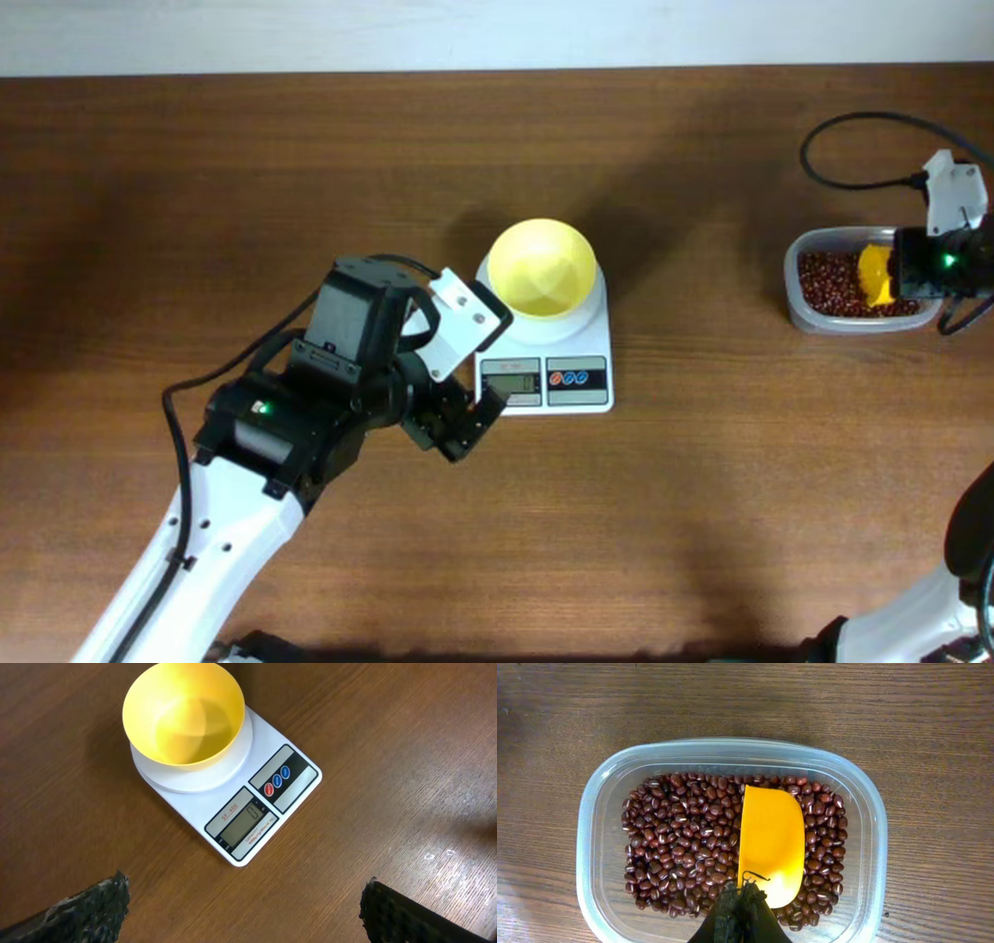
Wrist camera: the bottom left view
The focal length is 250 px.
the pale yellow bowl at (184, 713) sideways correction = Left 7.5 centimetres.
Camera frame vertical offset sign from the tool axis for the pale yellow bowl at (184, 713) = Up.
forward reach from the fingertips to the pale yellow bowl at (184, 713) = 23.8 centimetres.
